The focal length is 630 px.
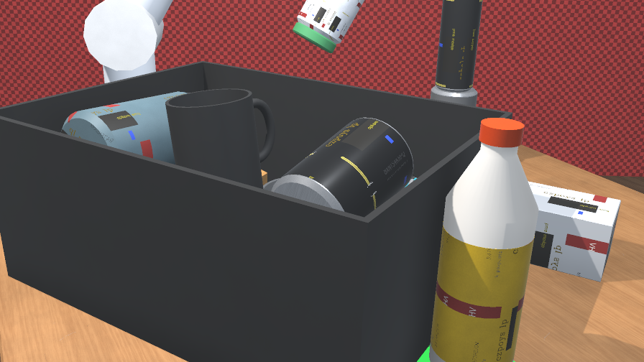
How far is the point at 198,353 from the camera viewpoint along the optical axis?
508 mm

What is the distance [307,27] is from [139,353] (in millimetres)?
521

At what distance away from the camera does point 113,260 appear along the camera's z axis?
530 millimetres

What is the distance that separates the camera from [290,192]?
0.475 metres

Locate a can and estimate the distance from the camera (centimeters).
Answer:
(352,169), 47.9 centimeters

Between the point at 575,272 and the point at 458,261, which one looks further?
the point at 575,272

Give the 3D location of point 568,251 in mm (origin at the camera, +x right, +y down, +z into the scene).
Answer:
(258, 73, 659)

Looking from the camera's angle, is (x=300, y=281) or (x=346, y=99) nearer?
(x=300, y=281)

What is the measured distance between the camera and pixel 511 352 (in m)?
0.498

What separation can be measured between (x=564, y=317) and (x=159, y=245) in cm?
37.6

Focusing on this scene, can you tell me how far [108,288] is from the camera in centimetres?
54.8

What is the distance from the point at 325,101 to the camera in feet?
2.369

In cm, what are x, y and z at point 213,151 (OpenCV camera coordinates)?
(-10.0, -2.7, 58.2)

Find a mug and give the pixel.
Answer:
(220,133)

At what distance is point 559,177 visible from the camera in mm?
928

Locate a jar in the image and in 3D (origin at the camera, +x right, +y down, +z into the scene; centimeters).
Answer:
(326, 21), at (0.6, -22.1, 87.5)

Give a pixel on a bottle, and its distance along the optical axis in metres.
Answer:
(485,253), 0.454 metres

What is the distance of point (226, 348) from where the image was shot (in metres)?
0.487

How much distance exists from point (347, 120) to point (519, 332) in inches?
11.49

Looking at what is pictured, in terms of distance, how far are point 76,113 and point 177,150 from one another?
99 mm

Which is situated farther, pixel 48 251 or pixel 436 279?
pixel 48 251
